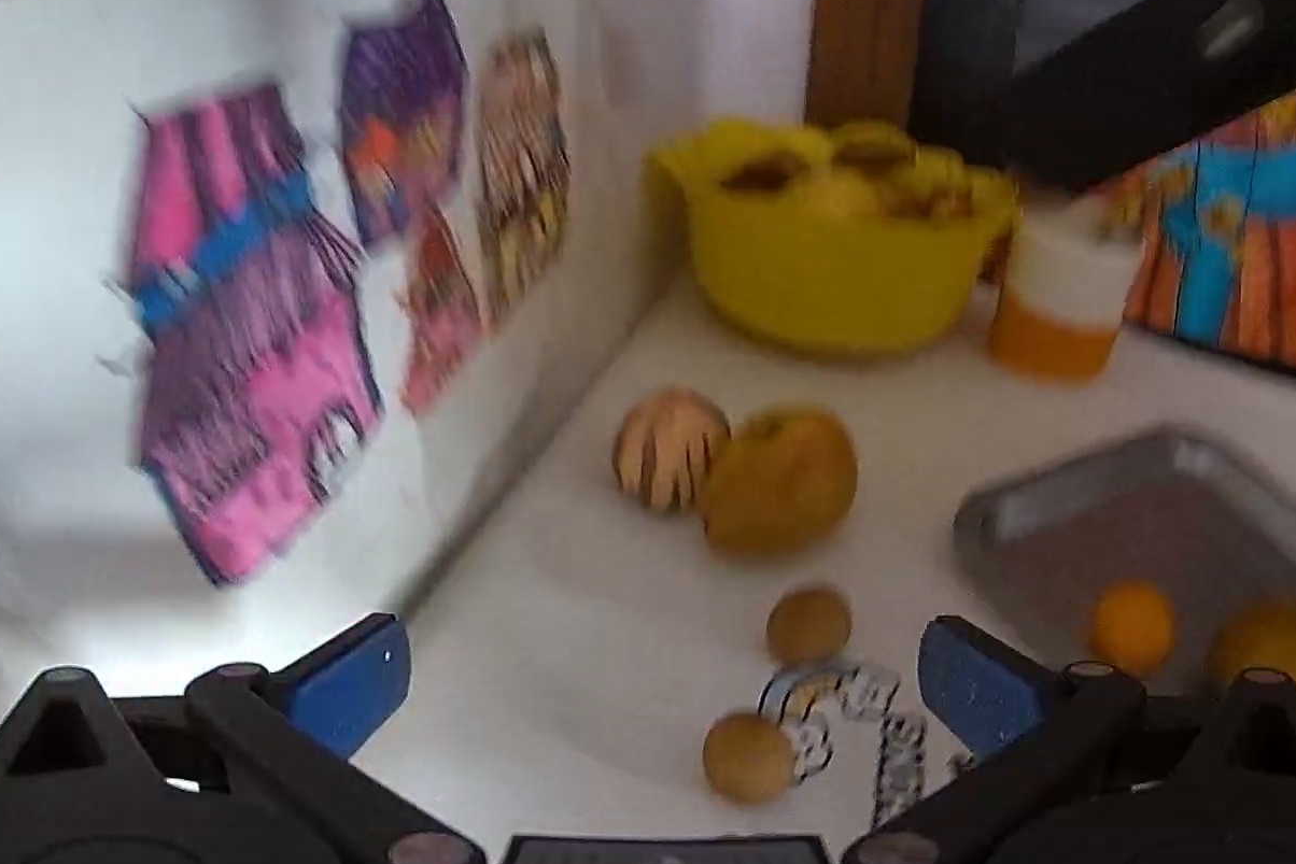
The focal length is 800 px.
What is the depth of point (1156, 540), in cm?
31.1
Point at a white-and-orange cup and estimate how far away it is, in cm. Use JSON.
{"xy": [1068, 307], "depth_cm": 39.8}
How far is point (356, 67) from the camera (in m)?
0.166
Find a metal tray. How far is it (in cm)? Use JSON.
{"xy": [1186, 512], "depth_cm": 32.6}
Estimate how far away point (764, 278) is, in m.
0.398
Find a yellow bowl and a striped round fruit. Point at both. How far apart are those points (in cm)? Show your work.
Yellow bowl: at (831, 285), depth: about 38.2 cm
Striped round fruit: at (670, 447), depth: about 30.2 cm
Difference across the image: about 11.1 cm
Depth difference = 38.2 - 30.2 = 8.0 cm
Straight-line distance = sqrt(difference across the image^2 + depth difference^2) = sqrt(11.1^2 + 8.0^2) = 13.7 cm
